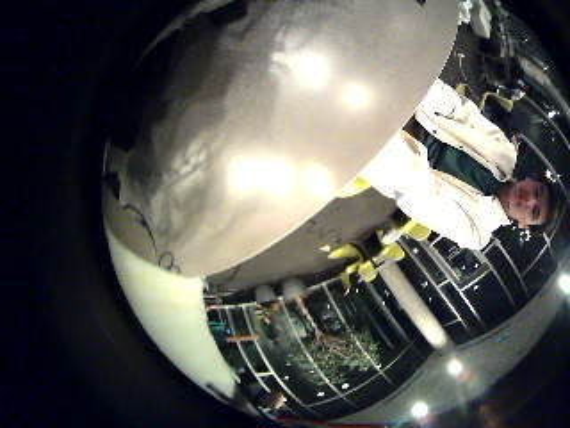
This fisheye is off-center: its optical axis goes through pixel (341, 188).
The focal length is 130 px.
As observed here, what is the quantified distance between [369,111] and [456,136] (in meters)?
0.423

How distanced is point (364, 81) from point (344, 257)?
339.5cm

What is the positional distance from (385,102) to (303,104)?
0.076 m

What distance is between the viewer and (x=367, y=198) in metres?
1.735

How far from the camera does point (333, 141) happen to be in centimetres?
11.0

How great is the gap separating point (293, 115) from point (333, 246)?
243.0cm

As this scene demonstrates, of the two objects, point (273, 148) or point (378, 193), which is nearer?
point (273, 148)

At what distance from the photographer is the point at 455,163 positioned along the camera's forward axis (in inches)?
14.00

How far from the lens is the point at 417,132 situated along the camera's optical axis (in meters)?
0.398

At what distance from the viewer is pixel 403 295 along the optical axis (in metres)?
2.483

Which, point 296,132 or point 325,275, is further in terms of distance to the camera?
point 325,275

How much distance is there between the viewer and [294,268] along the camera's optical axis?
6.946ft

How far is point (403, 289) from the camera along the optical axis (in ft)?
8.423

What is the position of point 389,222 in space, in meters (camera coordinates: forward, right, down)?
(2.839, 1.050, 0.745)

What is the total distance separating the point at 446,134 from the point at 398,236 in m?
3.278

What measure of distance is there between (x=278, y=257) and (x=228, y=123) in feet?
6.694

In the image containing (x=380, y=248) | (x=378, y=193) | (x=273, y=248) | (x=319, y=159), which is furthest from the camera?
(x=380, y=248)

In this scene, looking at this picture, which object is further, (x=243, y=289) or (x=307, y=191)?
(x=243, y=289)

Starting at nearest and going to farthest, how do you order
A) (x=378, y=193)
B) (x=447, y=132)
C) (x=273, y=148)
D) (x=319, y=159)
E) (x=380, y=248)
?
(x=273, y=148)
(x=319, y=159)
(x=447, y=132)
(x=378, y=193)
(x=380, y=248)

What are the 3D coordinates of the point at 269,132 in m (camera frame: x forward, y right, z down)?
(0.079, -0.049, -0.037)

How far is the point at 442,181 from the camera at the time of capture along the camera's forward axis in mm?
335

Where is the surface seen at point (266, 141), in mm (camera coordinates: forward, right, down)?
(82, -52, -32)

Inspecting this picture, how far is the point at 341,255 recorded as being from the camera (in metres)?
2.372
